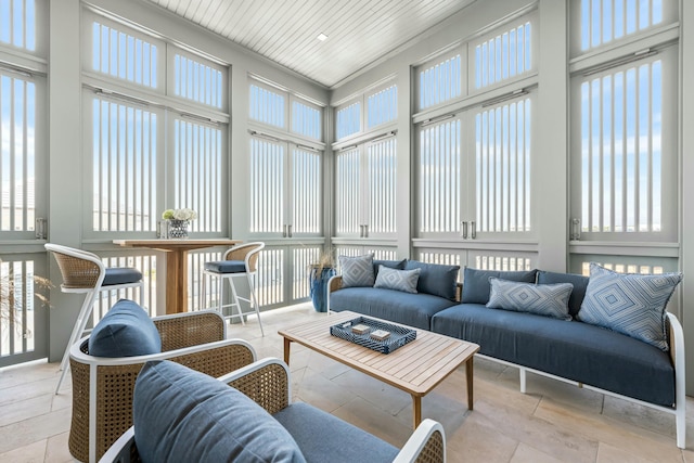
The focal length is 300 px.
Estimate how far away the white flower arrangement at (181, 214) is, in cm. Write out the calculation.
Edge pixels: (161, 215), (197, 215)
Actual size ≈ 36.2 cm
Size in pixels = 197 - 161 = 36 px
Depth = focal length * actual size / size in pixels = 300 * 36.2 / 36 = 301.7 cm
